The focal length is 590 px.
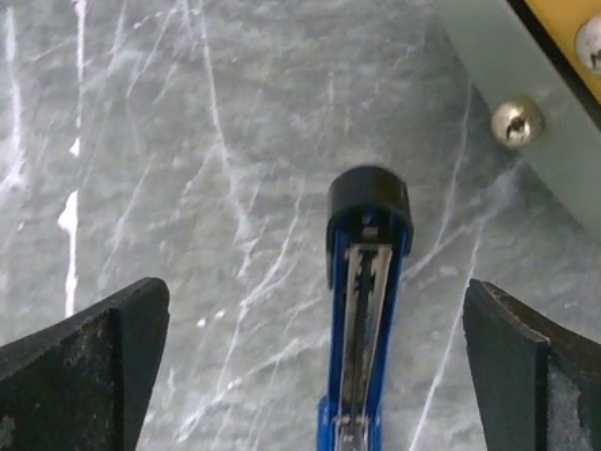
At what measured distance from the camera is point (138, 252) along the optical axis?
0.318 metres

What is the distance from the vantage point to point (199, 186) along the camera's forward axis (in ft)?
1.050

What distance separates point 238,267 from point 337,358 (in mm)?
74

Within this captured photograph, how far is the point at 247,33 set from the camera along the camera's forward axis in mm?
328

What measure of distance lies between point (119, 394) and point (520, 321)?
85 millimetres

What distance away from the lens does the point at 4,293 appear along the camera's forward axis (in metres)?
0.320

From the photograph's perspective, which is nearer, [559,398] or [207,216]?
[559,398]

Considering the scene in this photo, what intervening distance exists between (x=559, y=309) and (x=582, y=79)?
0.442ft

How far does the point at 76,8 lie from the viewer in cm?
33.5

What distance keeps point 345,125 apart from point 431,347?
0.127 m

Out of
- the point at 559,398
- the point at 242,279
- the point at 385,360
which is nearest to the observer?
the point at 559,398

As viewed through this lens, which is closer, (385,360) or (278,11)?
(385,360)

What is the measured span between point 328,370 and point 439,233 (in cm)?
9.3

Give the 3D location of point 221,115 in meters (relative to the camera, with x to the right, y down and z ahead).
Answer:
(-0.043, -0.060, 0.324)

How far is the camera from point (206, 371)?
12.17 inches

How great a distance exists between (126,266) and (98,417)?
20.8cm

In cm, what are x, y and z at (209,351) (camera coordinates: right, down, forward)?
(-4.7, 6.6, 31.0)

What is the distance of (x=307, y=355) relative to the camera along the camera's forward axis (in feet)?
1.007

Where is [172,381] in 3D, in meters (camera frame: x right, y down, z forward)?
(-0.066, 0.081, 0.310)

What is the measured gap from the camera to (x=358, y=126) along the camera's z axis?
1.044ft

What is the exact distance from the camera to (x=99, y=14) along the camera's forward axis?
0.334 m

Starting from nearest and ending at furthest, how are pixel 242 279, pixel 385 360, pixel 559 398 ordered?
pixel 559 398, pixel 385 360, pixel 242 279

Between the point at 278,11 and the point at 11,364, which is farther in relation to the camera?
the point at 278,11
